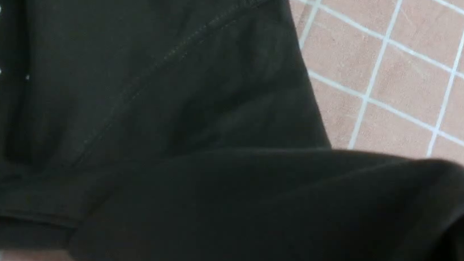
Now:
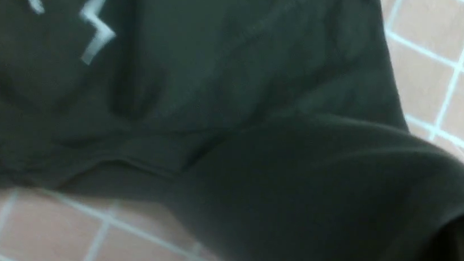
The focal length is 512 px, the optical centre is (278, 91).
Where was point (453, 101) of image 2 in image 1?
[363, 131]
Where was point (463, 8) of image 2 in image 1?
[367, 39]
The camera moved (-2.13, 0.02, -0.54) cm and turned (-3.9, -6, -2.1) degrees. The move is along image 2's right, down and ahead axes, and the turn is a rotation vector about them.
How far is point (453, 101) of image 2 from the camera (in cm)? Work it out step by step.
Same point in image 1: (363, 131)
Lens distortion: small
With the camera's turn undone = (363, 131) rotated by (3.9, 6, 2.1) degrees = (418, 101)
Parallax in x = 418 - 453 = -35 px
Pixels from centre = 418 - 278 = 140 px
Depth = (focal length * move right - pixels from centre * move ahead) / parallax = (512 * (-2.13) - 140 * (-0.54)) / (-35) = (-1090.56 - (-75.6)) / (-35) = -1014.96 / (-35) = 29.0 cm
